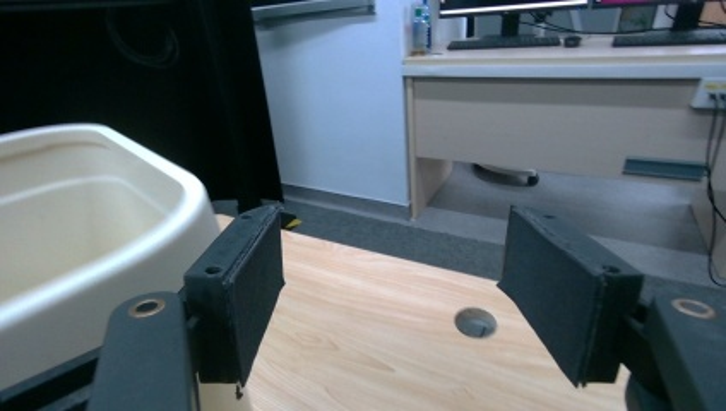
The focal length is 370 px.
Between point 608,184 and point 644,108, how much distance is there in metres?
0.852

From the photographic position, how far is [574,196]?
5.947ft

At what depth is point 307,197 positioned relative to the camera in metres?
2.053

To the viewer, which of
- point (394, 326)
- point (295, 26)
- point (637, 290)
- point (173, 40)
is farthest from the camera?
point (295, 26)

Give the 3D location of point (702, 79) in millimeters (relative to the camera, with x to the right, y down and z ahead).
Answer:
(964, -357, 1043)

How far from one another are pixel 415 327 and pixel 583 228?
1.440 meters

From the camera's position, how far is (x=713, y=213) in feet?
4.038

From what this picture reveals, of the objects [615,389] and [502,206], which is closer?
[615,389]

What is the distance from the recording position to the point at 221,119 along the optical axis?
160.0 centimetres

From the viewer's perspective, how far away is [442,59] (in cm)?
140.9

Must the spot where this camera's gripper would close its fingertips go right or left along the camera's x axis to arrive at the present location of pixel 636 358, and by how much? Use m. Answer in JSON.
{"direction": "right", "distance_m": 0.039}

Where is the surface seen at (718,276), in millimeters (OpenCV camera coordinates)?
(1224, 242, 1267)

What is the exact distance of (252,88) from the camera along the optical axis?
1.568m

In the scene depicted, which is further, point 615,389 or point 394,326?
point 394,326

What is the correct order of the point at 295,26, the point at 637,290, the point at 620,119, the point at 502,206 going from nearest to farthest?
the point at 637,290 < the point at 620,119 < the point at 295,26 < the point at 502,206

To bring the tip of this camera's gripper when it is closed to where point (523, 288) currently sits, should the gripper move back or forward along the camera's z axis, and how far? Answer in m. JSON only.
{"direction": "back", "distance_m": 0.019}

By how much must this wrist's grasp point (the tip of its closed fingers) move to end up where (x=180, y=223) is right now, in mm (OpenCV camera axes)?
(-58, -4, -12)

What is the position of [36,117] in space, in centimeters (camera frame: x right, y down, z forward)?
(-103.1, -28.2, 117.1)

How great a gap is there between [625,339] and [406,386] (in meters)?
0.357

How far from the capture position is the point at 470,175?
2118 millimetres

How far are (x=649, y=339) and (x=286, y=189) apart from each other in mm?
2108

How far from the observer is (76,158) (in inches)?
8.31

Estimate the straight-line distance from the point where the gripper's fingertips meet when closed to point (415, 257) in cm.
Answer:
145.3

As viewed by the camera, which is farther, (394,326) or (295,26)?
(295,26)

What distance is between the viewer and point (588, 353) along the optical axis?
71mm

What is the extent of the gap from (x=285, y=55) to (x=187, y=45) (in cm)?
41.2

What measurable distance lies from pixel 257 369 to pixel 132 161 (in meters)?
0.312
